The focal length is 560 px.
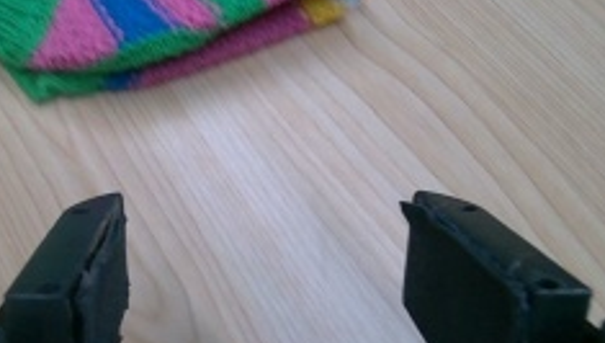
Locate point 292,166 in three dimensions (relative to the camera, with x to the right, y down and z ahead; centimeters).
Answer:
(-0.4, -0.2, 17.5)

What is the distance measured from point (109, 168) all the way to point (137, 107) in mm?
23

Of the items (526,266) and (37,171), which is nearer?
(526,266)

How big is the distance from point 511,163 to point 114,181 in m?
0.133

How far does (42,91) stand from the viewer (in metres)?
0.156

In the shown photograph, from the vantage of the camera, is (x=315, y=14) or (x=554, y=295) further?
(x=315, y=14)

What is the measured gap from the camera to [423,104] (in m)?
0.205

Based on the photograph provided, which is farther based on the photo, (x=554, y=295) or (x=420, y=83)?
(x=420, y=83)

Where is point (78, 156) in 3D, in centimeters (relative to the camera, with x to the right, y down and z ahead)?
(-6.5, -0.5, 15.5)

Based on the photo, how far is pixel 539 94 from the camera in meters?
0.224

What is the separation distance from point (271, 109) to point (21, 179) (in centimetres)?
8.0

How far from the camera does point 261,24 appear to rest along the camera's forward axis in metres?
0.193

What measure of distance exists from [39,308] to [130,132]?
0.347ft

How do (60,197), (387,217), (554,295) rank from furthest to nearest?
(387,217) → (60,197) → (554,295)

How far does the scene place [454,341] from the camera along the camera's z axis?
8.9 centimetres

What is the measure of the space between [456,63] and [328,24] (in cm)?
5.0

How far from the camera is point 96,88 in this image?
16.5 centimetres

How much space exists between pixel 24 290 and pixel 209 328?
85 millimetres

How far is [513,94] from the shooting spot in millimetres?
220

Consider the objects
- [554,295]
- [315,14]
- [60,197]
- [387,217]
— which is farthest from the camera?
[315,14]

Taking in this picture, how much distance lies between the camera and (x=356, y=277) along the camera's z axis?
16.4 cm

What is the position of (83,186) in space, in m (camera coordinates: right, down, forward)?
(-0.062, 0.004, 0.151)

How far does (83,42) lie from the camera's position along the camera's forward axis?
15.9 cm
